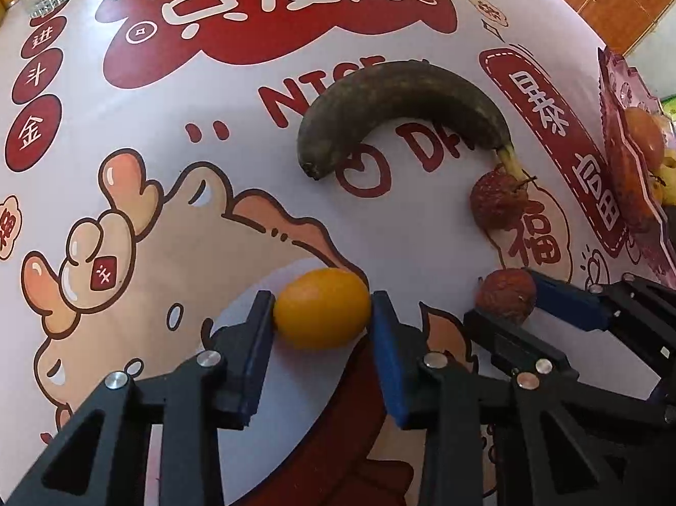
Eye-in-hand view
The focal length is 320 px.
Prompt: Along the camera's axes, how far is it from the orange at (323,309) to the dark banana at (376,95) in each of left/right, up/down and forward/back? (in centimetres) Roughly is fine. Use signs: + is left and down and forward. Format: JSON
Response: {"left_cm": -3, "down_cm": -9, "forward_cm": 4}

Prompt: Taking the orange at (323,309) as reference, does the small red fruit at (507,293) lie to the right or left of it in the picture? Format: JSON
Response: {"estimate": "right"}

Prompt: Is the orange at (323,309) thinner than 5 cm across? Format: JSON
Response: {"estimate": true}

Prompt: Moving the small red fruit at (507,293) toward the dark banana: up or down, as seen in the picture? Format: JSON
Response: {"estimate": "up"}

